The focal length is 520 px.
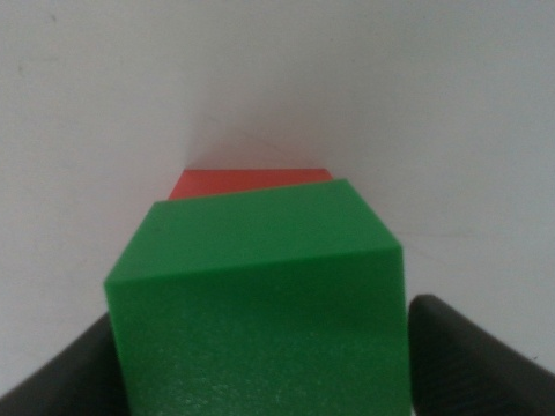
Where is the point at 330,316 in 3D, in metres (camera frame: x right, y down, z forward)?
(0.009, 0.019, 0.094)

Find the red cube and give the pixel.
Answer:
[253,183]

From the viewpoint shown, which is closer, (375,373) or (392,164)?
(375,373)

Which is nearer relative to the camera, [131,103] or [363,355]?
[363,355]

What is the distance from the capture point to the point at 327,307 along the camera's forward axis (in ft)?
0.309

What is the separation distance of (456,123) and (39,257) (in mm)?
152

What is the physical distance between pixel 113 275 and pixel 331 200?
65 millimetres

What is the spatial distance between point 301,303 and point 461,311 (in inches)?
4.88

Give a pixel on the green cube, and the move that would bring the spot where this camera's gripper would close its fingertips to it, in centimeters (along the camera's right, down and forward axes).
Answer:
[257,302], offset (-0.5, -1.2, -2.6)

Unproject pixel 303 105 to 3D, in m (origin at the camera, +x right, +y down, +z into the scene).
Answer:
(0.009, -0.034, 0.176)

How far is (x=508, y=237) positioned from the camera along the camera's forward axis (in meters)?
0.191

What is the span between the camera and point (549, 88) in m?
0.179

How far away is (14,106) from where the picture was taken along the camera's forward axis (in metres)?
0.172

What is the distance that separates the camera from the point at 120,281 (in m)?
0.089

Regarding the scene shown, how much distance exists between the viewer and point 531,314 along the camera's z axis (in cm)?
19.9

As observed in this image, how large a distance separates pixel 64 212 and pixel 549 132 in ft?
0.557

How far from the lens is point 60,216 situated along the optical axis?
18.2 cm

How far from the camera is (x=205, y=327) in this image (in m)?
0.092
